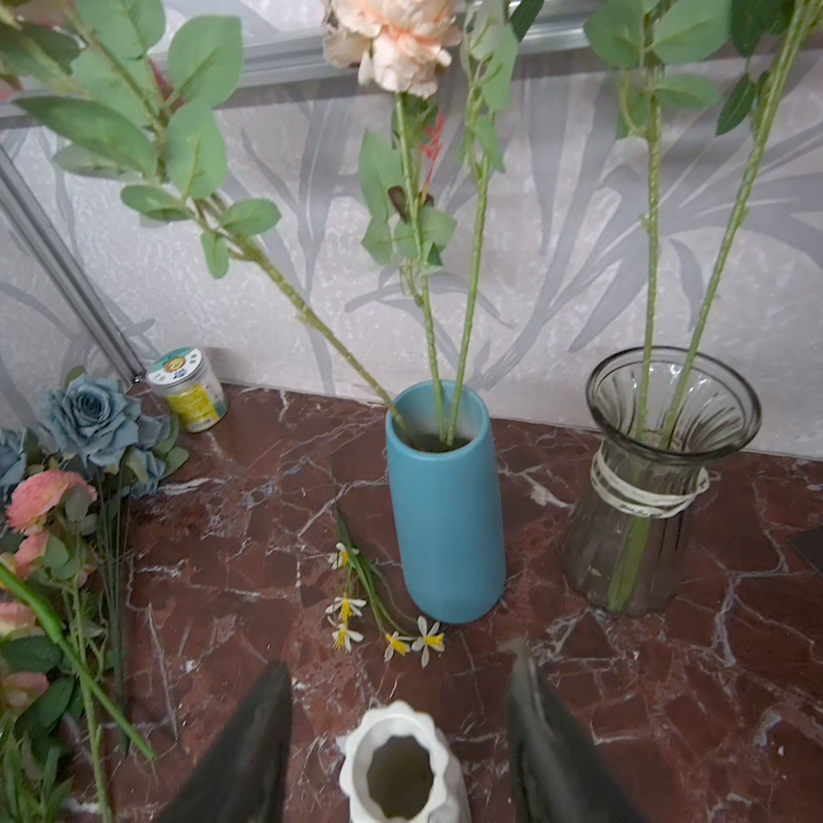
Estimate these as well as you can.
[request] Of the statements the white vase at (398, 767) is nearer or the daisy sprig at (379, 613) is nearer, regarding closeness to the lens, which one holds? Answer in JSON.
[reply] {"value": "the white vase is nearer"}
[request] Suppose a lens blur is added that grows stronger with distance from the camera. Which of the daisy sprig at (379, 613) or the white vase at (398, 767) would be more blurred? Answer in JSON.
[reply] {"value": "the daisy sprig"}
